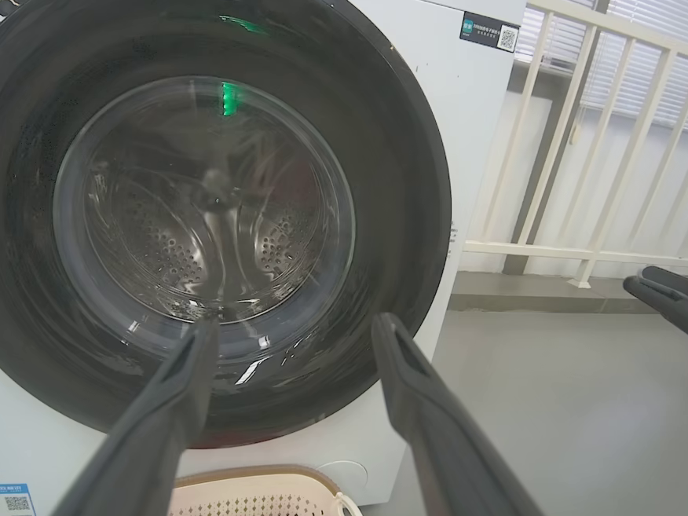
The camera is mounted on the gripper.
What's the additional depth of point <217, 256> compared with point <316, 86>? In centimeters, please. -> 9.1
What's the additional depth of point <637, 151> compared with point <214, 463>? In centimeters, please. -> 125.6
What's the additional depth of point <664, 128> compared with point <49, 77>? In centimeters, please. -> 149.3
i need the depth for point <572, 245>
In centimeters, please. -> 191.6
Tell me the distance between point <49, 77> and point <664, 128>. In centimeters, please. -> 225.5
